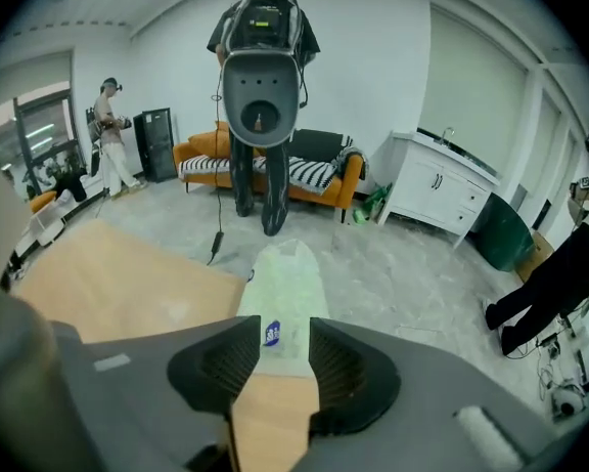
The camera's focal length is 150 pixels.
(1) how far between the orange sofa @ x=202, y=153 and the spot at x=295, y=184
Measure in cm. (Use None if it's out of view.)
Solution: 85.0 cm
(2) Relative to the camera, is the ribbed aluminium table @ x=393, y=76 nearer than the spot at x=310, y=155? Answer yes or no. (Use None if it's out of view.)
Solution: None
